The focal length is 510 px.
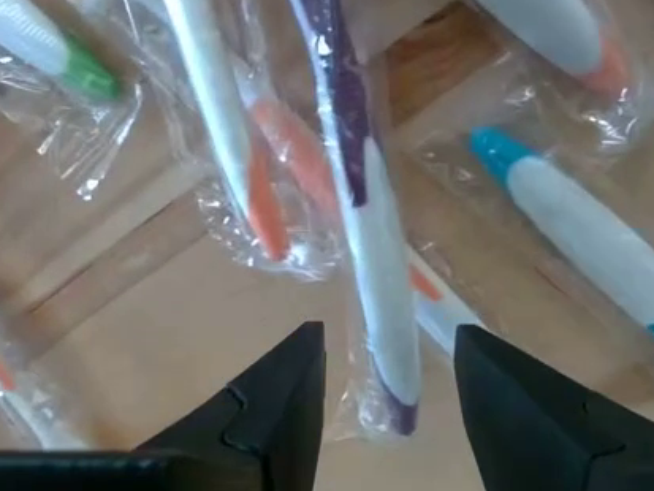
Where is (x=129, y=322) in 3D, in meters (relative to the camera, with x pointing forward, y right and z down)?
(0.146, -0.056, 0.022)

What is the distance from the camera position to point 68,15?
0.115 metres

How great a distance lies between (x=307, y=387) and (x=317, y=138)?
0.057 m

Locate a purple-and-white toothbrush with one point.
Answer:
[360, 257]

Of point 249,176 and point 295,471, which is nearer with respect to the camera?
point 295,471

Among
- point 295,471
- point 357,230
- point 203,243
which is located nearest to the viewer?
point 295,471

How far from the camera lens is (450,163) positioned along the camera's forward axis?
0.118 metres

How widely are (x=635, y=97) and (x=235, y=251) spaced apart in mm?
98

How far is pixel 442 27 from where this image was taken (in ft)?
0.349

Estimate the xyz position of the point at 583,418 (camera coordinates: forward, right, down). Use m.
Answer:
(0.063, 0.033, 0.022)

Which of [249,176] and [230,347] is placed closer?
[249,176]

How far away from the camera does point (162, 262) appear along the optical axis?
5.38 inches

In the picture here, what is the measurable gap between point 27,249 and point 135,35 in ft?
0.214

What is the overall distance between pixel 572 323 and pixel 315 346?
0.258ft

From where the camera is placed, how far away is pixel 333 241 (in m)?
0.126

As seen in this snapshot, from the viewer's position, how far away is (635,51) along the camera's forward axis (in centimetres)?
10.4

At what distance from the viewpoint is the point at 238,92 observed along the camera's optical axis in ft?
0.366

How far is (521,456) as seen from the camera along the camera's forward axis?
70 mm
